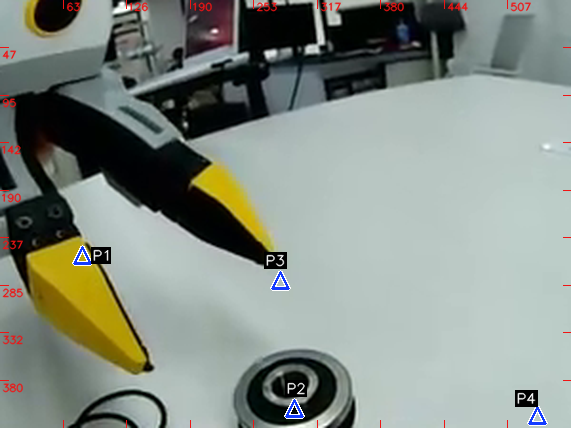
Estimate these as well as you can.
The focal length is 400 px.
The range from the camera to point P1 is 0.121 metres.
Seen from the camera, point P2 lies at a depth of 0.120 metres.
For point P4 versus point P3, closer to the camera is point P4.
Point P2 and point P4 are 0.092 metres apart.
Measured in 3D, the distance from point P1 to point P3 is 0.126 metres.
